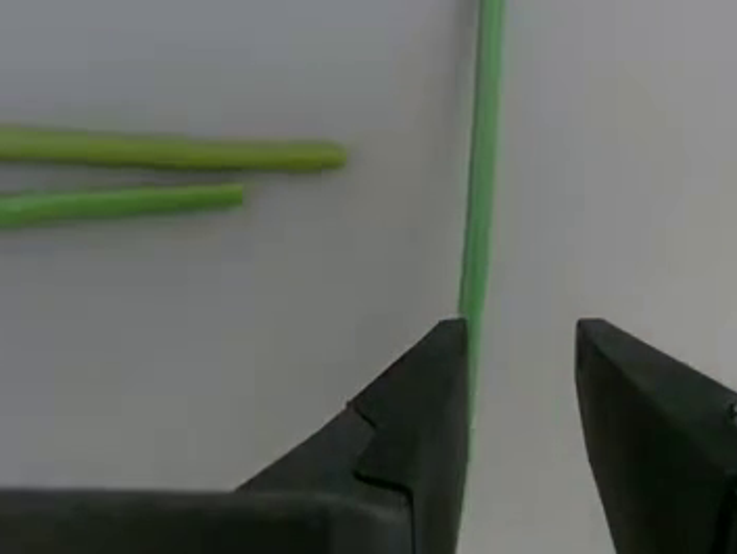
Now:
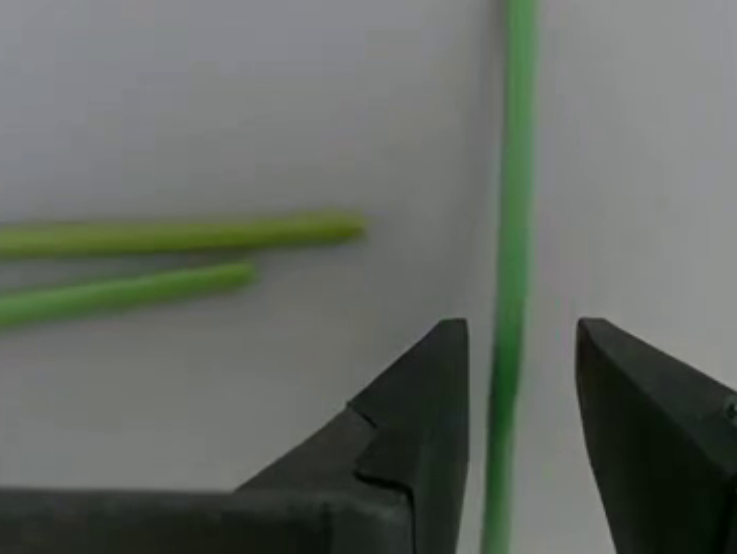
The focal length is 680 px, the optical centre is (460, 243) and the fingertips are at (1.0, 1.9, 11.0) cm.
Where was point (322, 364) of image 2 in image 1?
[300, 287]
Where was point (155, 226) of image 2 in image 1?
[155, 144]
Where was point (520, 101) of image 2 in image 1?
[489, 66]
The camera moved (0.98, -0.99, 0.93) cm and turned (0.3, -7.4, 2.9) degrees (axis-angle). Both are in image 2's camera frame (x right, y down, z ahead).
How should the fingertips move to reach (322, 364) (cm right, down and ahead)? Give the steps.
Match in image 1: (300, 287)
Lens distortion: small
Without the rotation = (300, 287) rotated by (-0.3, 7.4, -2.9) degrees = (393, 295)
Disparity in x = 393 − 322 = 71 px
Pixels from centre = 393 − 460 = -67 px
Depth = (focal length × move right − pixels from centre × move ahead) / disparity = (680 × 0.98 − (-67) × 0.93) / 71 = (666.4 − (-62.31)) / 71 = 728.71 / 71 = 10.3 cm
Right of the camera = (x − centre x) × depth / focal length = (322 − 460) × 10.3 / 680 = -2.1 cm
Down from the camera = (y − centre y) × depth / focal length = (364 − 243) × 10.3 / 680 = 1.8 cm
Offset = (right, down, depth) − fingertips = (-2.1, 1.8, 10.3) − (1.0, 1.9, 11.0) = (-3.1, -0.1, -0.7) cm
Between the fingers? maybe
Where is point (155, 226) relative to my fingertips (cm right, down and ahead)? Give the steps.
Match in image 1: (155, 144)
Lens distortion: small
Without the rotation = (155, 144) rotated by (-0.3, 7.4, -2.9) degrees = (251, 165)
Disparity in x = 251 − 155 = 96 px
Pixels from centre = 251 − 460 = -209 px
Depth = (focal length × move right − pixels from centre × move ahead) / disparity = (680 × 0.98 − (-209) × 0.93) / 96 = (666.4 − (-194.37)) / 96 = 860.77 / 96 = 9.0 cm
Right of the camera = (x − centre x) × depth / focal length = (155 − 460) × 9.0 / 680 = -4.0 cm
Down from the camera = (y − centre y) × depth / focal length = (226 − 243) × 9.0 / 680 = -0.2 cm
Offset = (right, down, depth) − fingertips = (-4.0, -0.2, 9.0) − (1.0, 1.9, 11.0) = (-5.0, -2.1, -2.0) cm
Between the fingers? no
